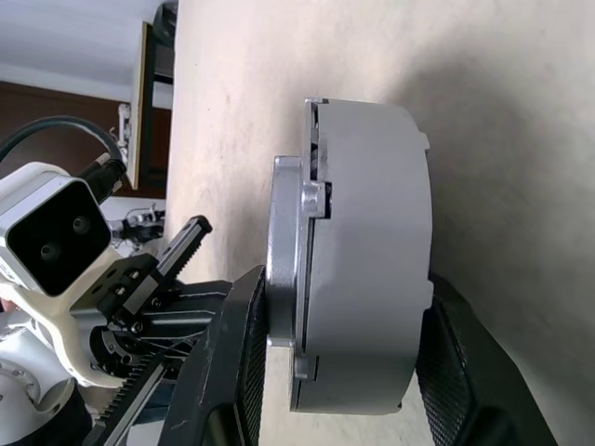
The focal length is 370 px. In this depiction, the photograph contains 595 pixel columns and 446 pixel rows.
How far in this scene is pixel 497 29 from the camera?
0.09m

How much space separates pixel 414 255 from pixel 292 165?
0.04 metres

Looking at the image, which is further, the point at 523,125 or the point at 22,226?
the point at 22,226

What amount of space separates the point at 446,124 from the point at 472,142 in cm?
1.2

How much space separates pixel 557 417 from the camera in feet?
0.25

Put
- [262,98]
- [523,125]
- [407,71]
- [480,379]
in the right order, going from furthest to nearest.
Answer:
[262,98] > [407,71] > [523,125] > [480,379]

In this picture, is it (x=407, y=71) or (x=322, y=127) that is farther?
(x=407, y=71)

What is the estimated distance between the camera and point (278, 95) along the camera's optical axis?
225mm

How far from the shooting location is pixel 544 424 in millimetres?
58

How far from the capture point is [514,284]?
0.09 m

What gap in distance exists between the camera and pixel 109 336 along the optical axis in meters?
0.16

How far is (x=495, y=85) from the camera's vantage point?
9.1 centimetres

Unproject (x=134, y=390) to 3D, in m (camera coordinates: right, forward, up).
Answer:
(-0.066, 0.153, -0.071)

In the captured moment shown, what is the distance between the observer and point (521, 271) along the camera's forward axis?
0.08 metres

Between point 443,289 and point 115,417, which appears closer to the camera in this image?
point 443,289

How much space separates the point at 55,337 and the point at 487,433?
0.581 ft

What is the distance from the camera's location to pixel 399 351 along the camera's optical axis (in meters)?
0.07

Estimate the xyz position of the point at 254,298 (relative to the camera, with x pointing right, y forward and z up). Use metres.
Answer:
(-0.008, 0.080, -0.017)

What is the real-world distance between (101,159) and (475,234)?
17.5 cm

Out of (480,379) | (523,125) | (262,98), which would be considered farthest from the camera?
(262,98)

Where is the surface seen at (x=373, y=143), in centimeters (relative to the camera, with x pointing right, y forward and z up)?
(1.7, 7.7, 1.7)

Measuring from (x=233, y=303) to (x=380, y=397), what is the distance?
0.04 m
